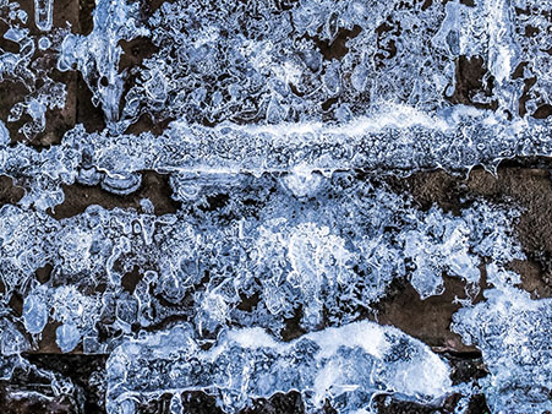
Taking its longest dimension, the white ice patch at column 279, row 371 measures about one hundred two millimetres.
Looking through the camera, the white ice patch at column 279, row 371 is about three hundred thirty-six millimetres away.
